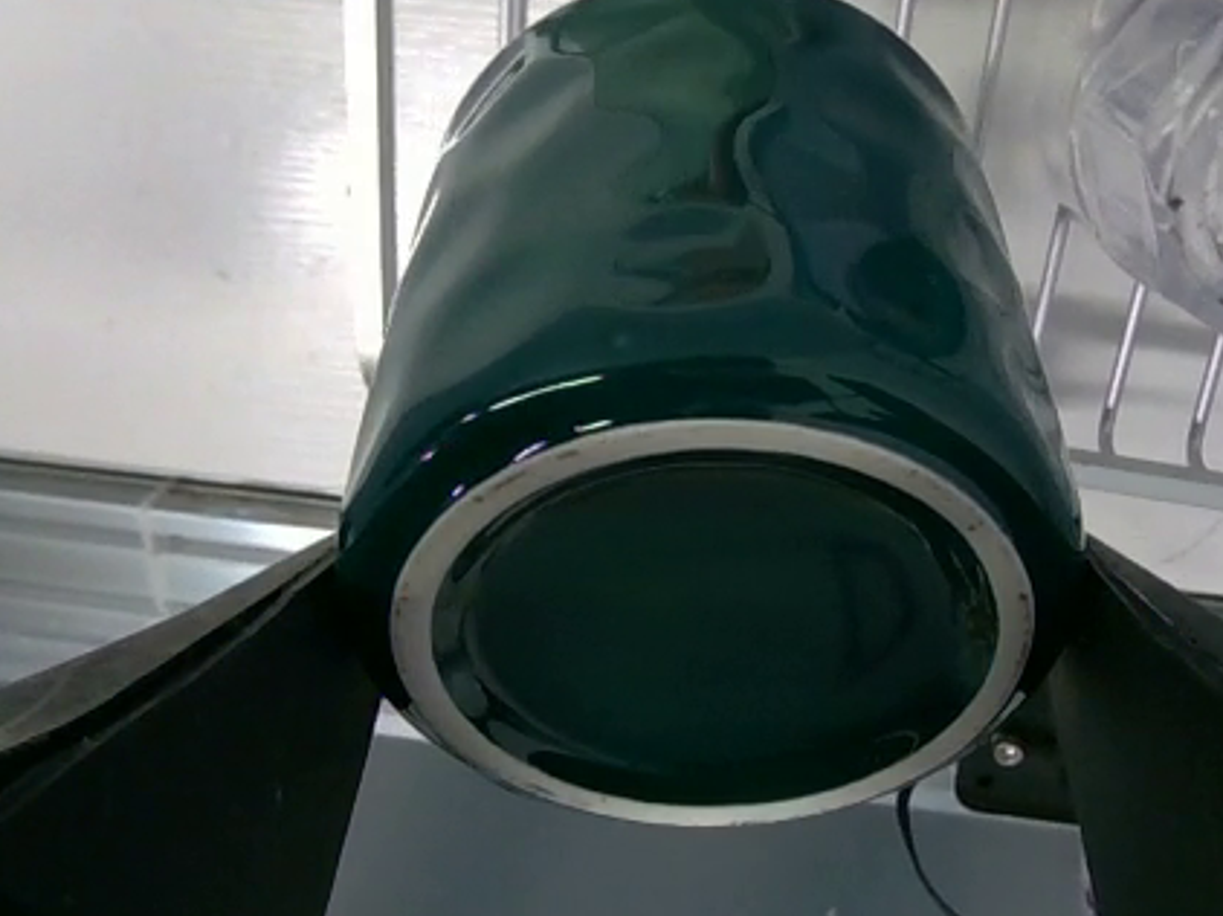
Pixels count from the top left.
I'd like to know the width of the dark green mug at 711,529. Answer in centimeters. Around 7.5 centimeters.
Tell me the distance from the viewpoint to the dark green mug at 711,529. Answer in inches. Around 4.5 inches.
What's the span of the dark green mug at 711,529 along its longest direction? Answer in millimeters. Around 107 millimeters.
